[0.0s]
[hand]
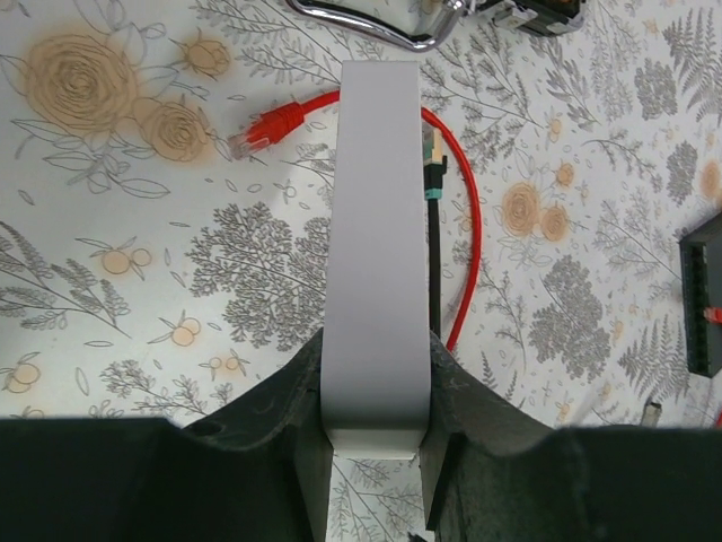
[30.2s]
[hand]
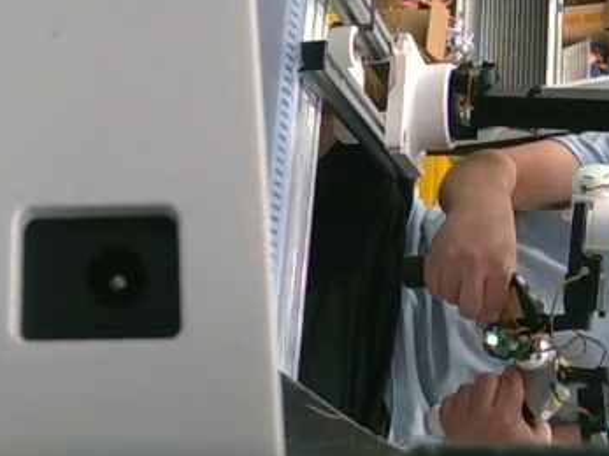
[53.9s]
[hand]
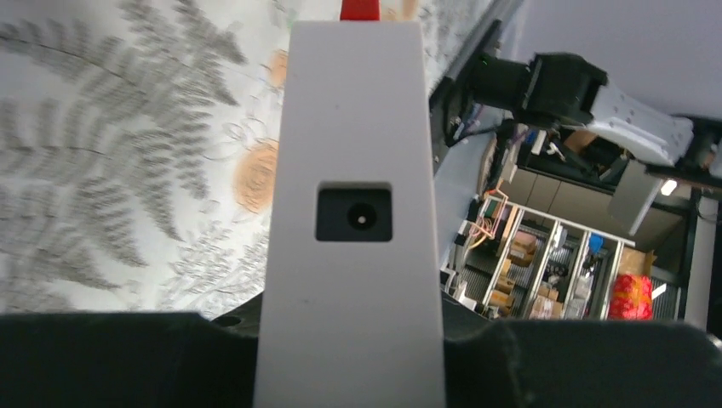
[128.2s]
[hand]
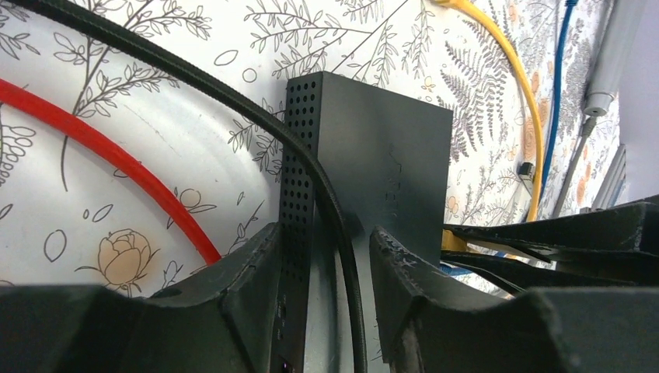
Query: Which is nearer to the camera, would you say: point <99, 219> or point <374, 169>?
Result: point <99, 219>
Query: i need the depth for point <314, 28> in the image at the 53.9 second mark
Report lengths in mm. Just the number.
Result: 88
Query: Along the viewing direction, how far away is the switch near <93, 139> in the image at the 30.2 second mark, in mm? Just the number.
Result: 52
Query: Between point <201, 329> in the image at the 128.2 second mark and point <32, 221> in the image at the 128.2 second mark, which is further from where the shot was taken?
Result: point <32, 221> in the image at the 128.2 second mark
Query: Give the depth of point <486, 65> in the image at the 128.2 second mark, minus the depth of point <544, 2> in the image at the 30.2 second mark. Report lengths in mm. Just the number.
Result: -3614
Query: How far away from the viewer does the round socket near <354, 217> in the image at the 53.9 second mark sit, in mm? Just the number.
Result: 74
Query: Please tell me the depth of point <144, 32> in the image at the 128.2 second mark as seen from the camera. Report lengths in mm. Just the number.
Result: 112
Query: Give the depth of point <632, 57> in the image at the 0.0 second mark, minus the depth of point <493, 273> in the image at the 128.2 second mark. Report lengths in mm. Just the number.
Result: 202
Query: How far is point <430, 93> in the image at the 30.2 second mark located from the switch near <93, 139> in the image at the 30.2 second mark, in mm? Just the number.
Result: 967
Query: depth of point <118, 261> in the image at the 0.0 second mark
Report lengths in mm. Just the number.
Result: 228
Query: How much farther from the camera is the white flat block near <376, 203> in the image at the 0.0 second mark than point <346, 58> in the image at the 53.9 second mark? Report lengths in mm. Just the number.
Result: 35
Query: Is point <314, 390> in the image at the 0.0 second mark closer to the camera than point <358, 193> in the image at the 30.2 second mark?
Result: Yes
